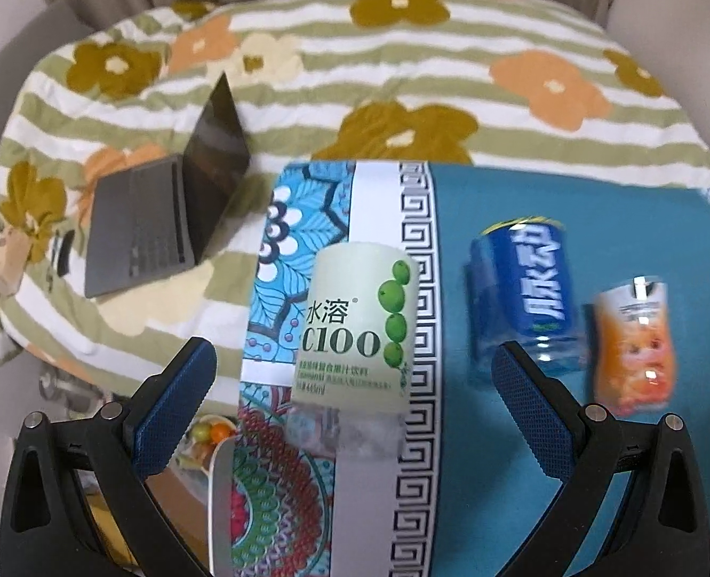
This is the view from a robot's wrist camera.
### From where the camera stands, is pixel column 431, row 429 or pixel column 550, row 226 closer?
Pixel column 550, row 226.

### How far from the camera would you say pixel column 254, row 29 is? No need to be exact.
Approx. 0.65 meters.

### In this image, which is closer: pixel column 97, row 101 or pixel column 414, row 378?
Pixel column 414, row 378.

